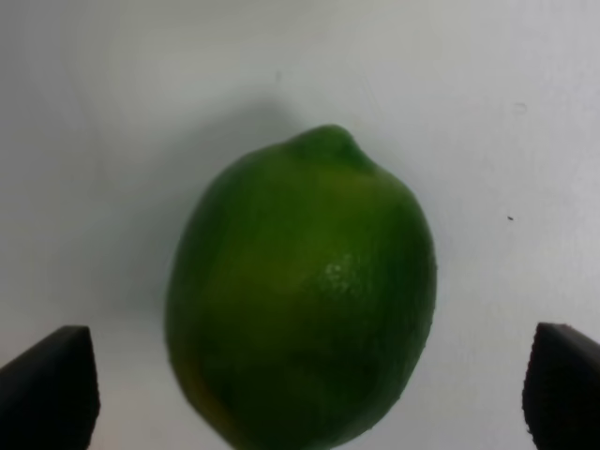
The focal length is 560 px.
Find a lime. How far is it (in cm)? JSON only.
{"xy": [303, 292], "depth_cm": 11.7}
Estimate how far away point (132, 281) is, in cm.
18.3
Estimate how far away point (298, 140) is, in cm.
14.2
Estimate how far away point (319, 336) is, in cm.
11.8
